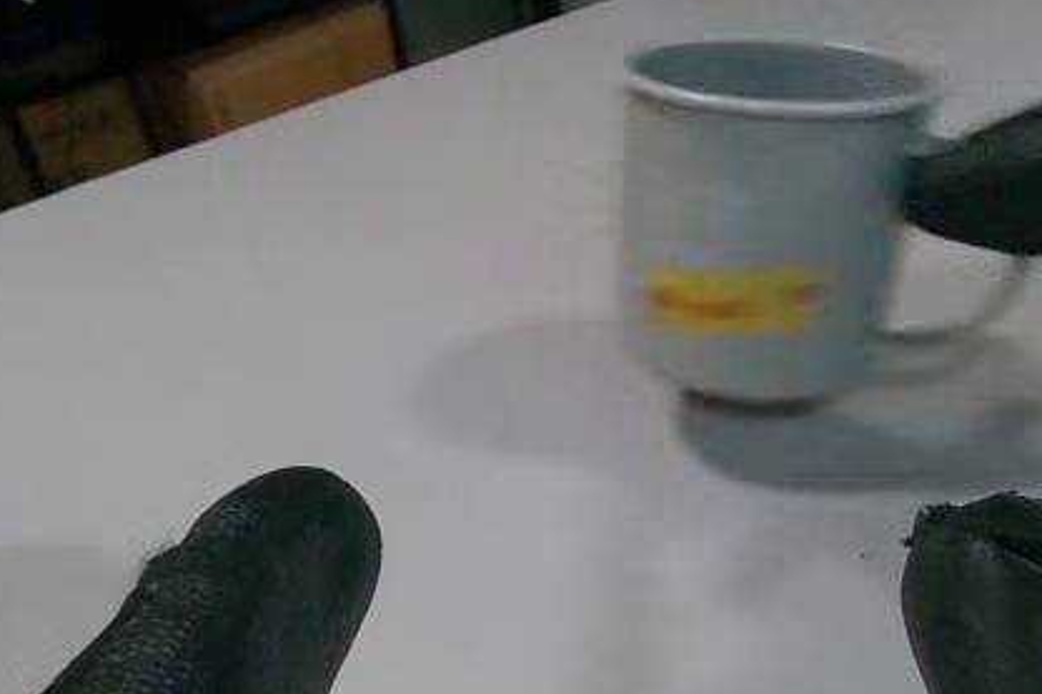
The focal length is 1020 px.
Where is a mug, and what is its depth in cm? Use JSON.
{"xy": [770, 151], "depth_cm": 24.3}
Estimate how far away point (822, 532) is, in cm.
26.7
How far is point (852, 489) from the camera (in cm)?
27.8
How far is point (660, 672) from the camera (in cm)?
23.9
